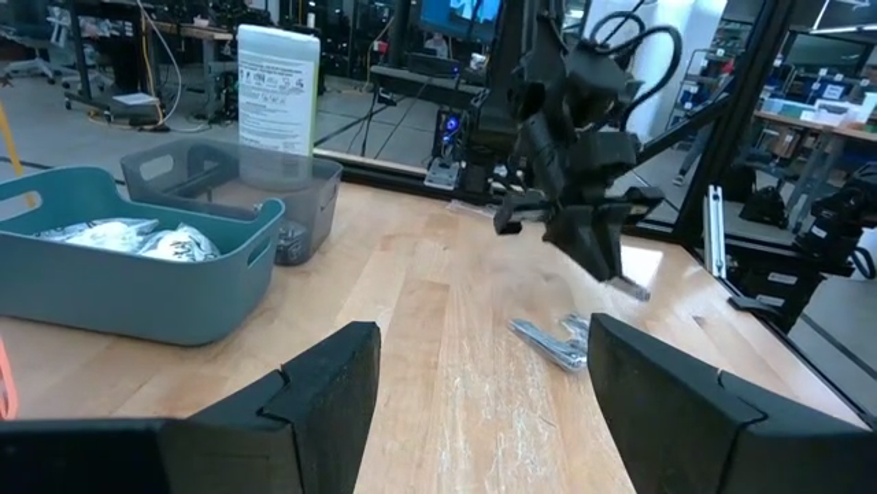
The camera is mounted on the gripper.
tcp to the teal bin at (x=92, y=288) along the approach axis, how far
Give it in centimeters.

About 17.1cm along the axis.

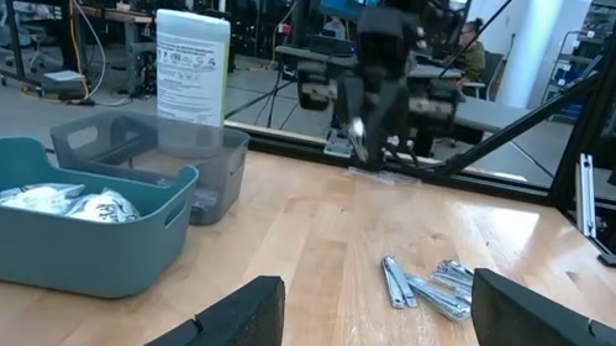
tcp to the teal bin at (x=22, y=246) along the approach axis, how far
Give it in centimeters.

About 17.1cm along the axis.

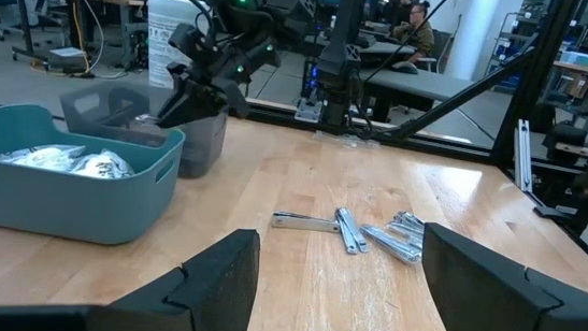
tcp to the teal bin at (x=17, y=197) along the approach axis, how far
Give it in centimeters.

About 17.2cm along the axis.

